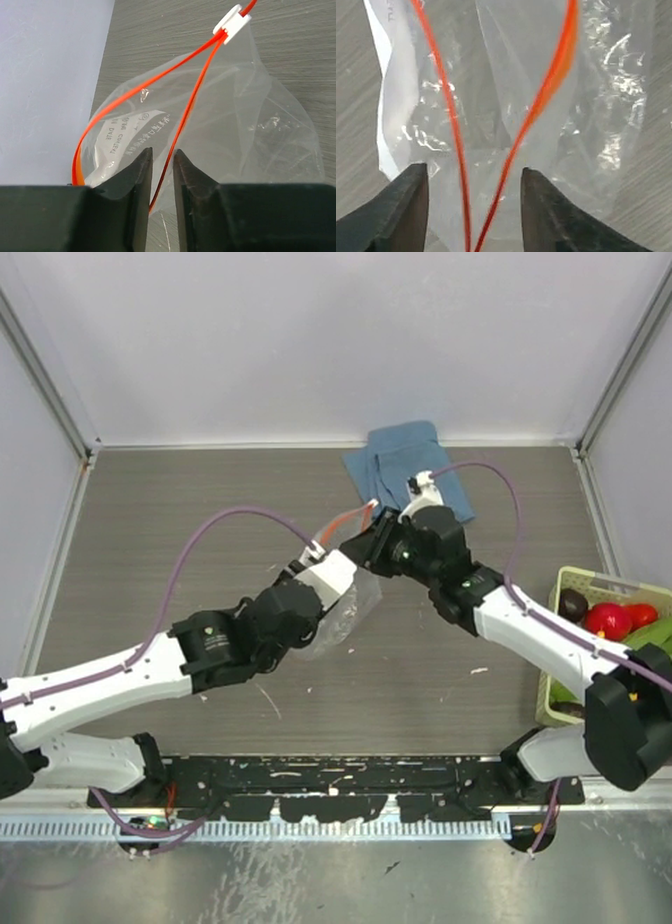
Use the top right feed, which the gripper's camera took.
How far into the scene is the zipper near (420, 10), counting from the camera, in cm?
about 39.9 centimeters
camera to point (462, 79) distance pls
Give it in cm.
about 37.8 centimeters
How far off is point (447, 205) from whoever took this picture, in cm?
about 36.6 centimeters
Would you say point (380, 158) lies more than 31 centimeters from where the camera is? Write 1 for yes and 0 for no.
1
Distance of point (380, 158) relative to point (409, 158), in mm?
about 29 millimeters
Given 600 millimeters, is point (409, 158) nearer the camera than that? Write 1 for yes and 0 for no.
1
